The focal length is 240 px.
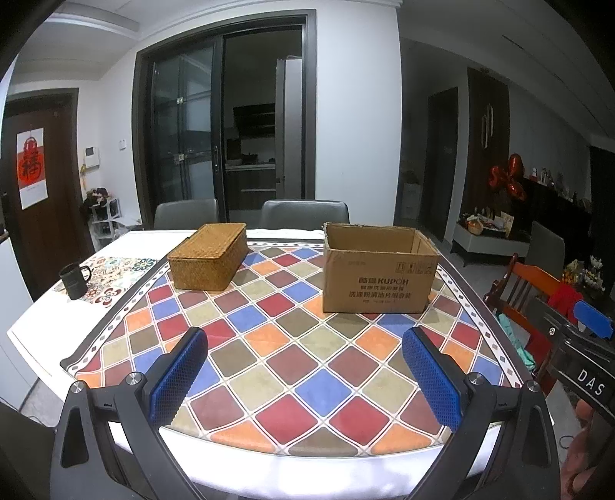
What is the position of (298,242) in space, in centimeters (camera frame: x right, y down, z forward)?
(-2.4, -6.9, 83.9)

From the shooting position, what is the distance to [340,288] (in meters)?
0.456

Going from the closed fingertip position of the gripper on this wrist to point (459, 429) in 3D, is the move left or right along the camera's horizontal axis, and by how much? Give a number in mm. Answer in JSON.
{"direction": "right", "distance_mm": 45}

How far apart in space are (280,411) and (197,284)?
382 millimetres

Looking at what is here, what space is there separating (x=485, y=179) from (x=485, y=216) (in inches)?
17.12

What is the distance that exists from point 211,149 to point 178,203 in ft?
2.569

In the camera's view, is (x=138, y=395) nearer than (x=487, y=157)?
Yes

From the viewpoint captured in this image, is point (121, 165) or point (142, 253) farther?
point (121, 165)

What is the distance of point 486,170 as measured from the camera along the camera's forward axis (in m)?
1.941

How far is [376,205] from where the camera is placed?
1609mm

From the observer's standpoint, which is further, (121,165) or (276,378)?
(121,165)

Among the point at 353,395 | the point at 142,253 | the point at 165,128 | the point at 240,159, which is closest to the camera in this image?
the point at 353,395

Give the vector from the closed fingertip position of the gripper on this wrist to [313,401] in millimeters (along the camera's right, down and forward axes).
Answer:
(14, 172, 174)

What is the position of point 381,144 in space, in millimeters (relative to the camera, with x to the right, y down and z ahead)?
(524, -795, 1406)

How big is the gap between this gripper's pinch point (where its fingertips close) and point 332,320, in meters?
0.355

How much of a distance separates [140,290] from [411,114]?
4.049 m

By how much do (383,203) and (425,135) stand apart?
2471 mm

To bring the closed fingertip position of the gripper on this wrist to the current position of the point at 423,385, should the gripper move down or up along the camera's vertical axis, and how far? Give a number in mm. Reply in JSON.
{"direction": "down", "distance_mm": 19}

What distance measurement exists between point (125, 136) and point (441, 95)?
374.4 cm

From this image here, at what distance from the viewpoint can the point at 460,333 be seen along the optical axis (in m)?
0.409

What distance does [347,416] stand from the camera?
280 millimetres

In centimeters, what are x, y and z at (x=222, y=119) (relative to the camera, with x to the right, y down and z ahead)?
(-62.8, -108.0, 149.2)

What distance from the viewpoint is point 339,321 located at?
468mm

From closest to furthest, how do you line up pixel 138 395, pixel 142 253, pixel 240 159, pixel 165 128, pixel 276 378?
pixel 138 395 → pixel 276 378 → pixel 142 253 → pixel 165 128 → pixel 240 159

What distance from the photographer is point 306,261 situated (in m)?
0.701

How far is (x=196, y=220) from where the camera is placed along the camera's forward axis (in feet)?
3.407

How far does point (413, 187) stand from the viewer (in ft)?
10.938
